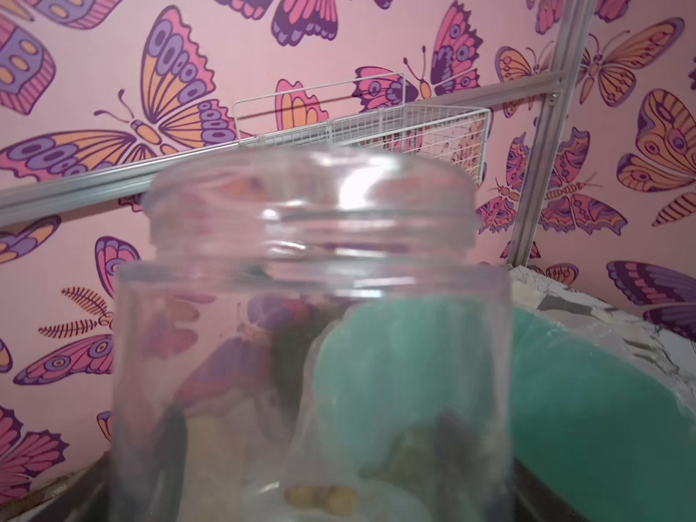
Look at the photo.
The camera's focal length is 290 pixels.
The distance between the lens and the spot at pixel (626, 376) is 246 millimeters.
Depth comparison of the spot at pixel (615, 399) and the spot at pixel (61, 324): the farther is the spot at pixel (61, 324).
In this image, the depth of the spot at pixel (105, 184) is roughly 307 millimeters.
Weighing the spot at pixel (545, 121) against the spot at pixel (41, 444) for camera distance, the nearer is the spot at pixel (41, 444).
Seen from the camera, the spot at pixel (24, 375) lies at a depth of 346 millimeters.
